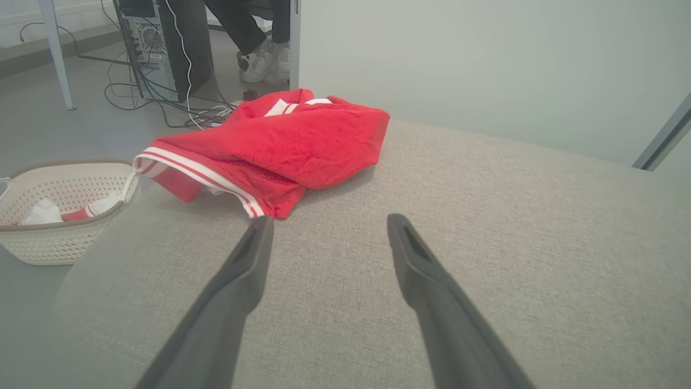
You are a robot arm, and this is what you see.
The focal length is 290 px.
Distance from camera: which is greater, the garment at 289,145 or the point at 469,13?
Answer: the point at 469,13
is the point at 498,221 nearer to camera compared to the point at 337,1
Yes or no?
Answer: yes
I need the actual distance from the point at 103,38 to the garment at 289,145, not the on-screen one.
Answer: 111.6 inches
Find the real distance, not the image one, between the point at 469,13 and the point at 110,146.
Answer: 52.3 inches
How far does the camera sit from the point at 110,146?
Answer: 43.7 inches
Estimate the real-world distance between the point at 521,127 and the point at 286,191.
Answer: 30.3 inches
What depth does the camera see the point at 521,127 at?
Answer: 31.5 inches
closest to cam between the point at 286,191 and the point at 103,38?
Answer: the point at 286,191
